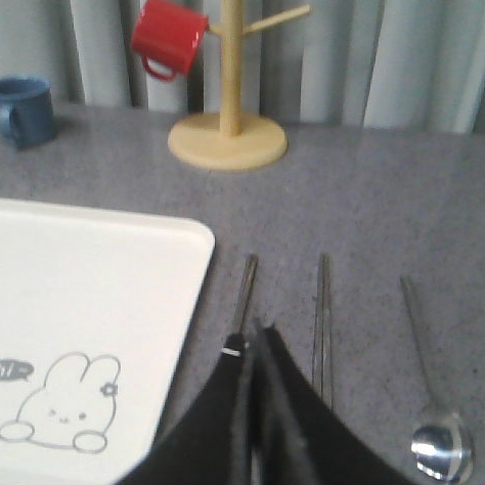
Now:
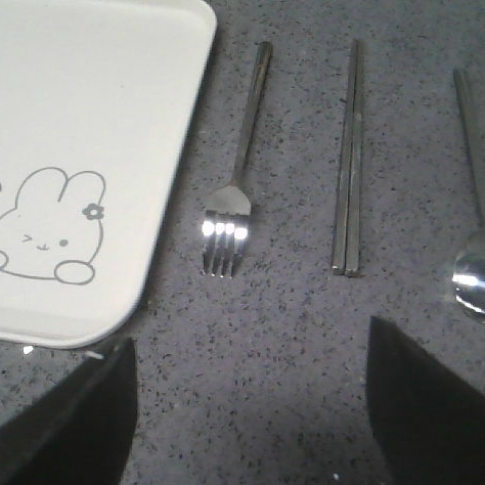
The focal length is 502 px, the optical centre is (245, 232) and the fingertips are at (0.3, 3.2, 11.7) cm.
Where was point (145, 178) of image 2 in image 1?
[154, 361]
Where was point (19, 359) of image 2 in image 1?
out of view
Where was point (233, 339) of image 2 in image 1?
out of view
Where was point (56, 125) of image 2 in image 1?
[83, 318]
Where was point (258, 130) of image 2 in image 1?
[247, 321]
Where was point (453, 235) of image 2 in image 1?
[411, 410]
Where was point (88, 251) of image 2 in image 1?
[102, 423]
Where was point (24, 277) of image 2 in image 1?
[46, 446]
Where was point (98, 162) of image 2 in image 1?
[115, 348]
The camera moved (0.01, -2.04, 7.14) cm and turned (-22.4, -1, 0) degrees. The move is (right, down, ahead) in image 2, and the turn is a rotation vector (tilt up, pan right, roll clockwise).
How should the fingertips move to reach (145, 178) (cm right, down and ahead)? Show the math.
In image 1: (154, 361)
Lens distortion: small
With the camera's turn undone = (154, 361) rotated by (22.4, 1, 0) degrees = (165, 161)
Parallax in x = 165 - 145 = 20 px
Pixels from centre = 165 - 245 = -80 px
Depth = (focal length · move right - pixels from centre · move ahead) / parallax = (502 · 0.01 - (-80) · 7.14) / 20 = (5.02 - (-571.2)) / 20 = 576.22 / 20 = 28.8 cm
Right of the camera = (x - centre x) · depth / focal length = (145 - 245) · 28.8 / 502 = -5.7 cm
Down from the camera = (y - centre y) · depth / focal length = (178 - 232) · 28.8 / 502 = -3.1 cm
From the fingertips = (right, down, depth) - fingertips = (-5.7, -3.1, 28.8) - (0.3, 3.2, 11.7) = (-6.0, -6.3, 17.1) cm
Between the fingers? no
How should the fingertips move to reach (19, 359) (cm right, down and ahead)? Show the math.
In image 1: out of view, so can't triangulate
Depth by eye ≈ 24.1 cm
Right of the camera ≈ -10.7 cm
Down from the camera ≈ 6.0 cm
From the fingertips = (right, down, depth) - fingertips = (-10.7, 6.0, 24.1) - (0.3, 3.2, 11.7) = (-11.0, 2.8, 12.4) cm
Between the fingers? no
